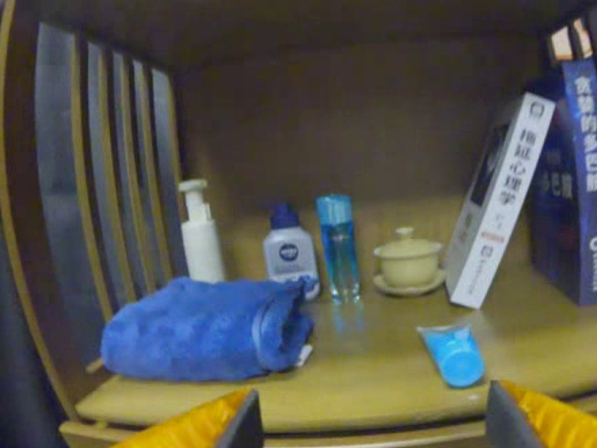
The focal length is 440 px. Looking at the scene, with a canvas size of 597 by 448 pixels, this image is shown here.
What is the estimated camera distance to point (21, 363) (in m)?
0.62

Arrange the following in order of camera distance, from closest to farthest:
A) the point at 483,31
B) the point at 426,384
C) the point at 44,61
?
the point at 426,384 → the point at 483,31 → the point at 44,61

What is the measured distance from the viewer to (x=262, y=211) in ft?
1.98

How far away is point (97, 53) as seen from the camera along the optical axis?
39.7 cm

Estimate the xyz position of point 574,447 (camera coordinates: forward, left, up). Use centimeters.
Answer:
(8.3, -6.7, -6.6)

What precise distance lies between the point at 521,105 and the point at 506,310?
239 mm

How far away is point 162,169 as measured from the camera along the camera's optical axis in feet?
1.76

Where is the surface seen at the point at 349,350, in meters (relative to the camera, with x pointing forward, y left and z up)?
(0.373, -0.042, -0.127)

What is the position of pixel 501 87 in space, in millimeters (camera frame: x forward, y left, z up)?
(544, -275, 221)

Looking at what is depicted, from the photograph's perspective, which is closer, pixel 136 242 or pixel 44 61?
pixel 136 242

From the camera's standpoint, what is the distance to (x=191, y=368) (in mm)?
324

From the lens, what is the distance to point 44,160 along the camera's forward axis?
641mm

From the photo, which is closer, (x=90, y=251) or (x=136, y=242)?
(x=90, y=251)

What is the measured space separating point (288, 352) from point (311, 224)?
0.884 ft

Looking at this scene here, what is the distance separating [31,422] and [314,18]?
840mm

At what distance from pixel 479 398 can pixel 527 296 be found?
213mm

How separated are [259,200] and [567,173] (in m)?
0.39

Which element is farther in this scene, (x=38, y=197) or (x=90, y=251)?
(x=90, y=251)

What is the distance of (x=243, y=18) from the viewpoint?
41.9 centimetres

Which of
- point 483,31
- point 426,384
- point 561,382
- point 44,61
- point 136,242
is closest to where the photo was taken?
point 561,382

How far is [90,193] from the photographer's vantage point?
14.71 inches

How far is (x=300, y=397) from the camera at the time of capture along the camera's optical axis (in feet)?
0.99

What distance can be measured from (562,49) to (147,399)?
66.6cm
